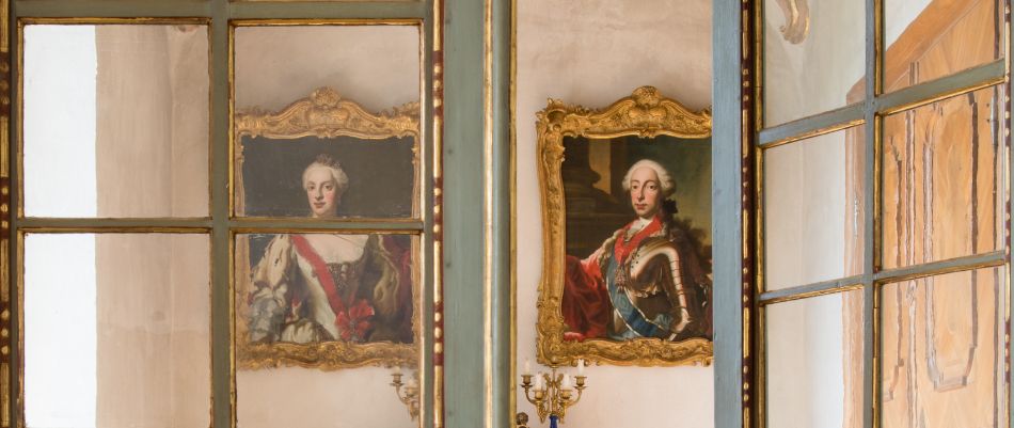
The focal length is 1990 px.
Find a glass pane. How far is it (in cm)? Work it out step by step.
Pixel: (116, 121)
Edge pixels: (110, 217), (119, 25)
Size in the image = sqrt((119 - 110)^2 + (217 - 25)^2) = 192 px
Physical size ≈ 43.5 cm
Depth = focal length * physical size / size in the image = 1990 * 43.5 / 192 = 450.9 cm
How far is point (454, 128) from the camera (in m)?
4.515
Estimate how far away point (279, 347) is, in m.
4.477
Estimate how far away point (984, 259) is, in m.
3.837
